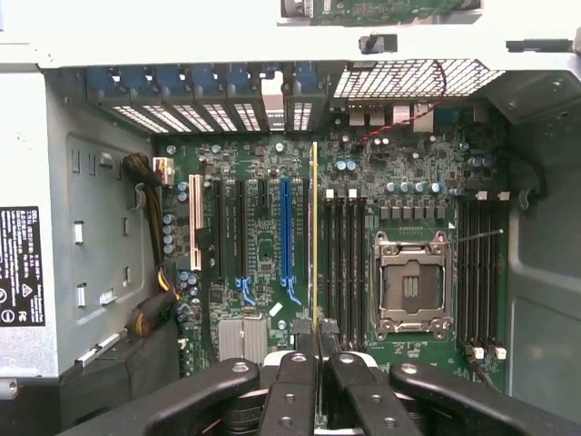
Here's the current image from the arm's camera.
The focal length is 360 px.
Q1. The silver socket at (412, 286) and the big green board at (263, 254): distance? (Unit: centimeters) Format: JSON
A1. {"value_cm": 14.1}

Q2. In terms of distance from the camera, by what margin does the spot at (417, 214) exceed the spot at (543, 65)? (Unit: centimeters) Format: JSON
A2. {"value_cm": 13.1}

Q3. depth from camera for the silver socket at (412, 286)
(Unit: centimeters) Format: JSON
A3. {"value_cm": 33.1}

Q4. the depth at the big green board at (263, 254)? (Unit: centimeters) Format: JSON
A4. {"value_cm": 33.4}

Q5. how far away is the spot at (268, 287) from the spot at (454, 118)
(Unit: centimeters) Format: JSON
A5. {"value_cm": 23.1}

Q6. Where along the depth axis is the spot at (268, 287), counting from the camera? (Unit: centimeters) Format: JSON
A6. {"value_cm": 33.4}

